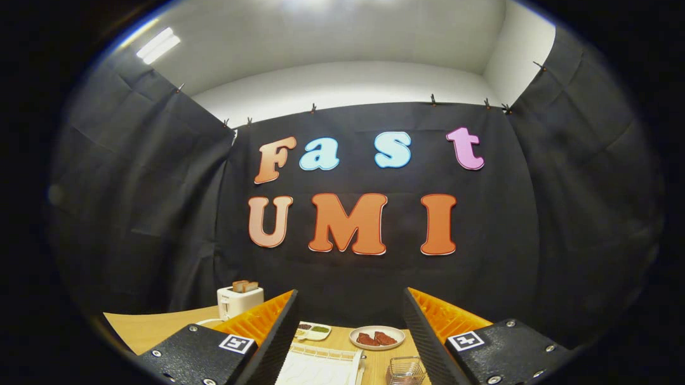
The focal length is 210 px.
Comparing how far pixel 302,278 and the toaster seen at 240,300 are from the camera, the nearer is the toaster seen at 240,300.
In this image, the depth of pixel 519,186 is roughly 72.4 cm.
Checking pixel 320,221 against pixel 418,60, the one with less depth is pixel 320,221.
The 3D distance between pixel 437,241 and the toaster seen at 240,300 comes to 80.1 cm.
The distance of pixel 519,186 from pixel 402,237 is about 65.4 cm.
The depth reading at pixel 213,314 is 58.5 cm.
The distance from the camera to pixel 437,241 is 76.4 cm.
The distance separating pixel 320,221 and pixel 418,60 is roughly 199.4 cm.
